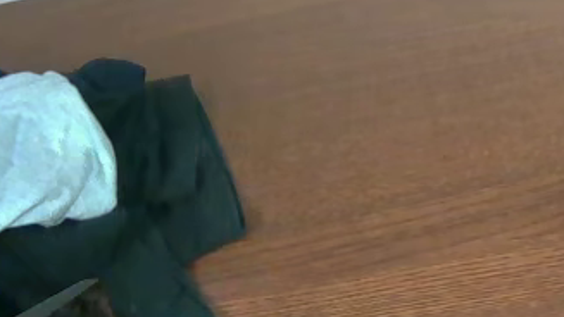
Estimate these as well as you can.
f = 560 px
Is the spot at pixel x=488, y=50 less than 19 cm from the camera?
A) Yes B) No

B

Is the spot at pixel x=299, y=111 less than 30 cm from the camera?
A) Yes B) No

B

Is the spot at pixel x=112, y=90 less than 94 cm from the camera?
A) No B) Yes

B

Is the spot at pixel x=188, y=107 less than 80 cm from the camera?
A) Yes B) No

A

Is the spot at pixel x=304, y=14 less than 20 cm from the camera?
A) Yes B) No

B

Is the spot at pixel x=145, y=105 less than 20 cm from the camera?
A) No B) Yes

A

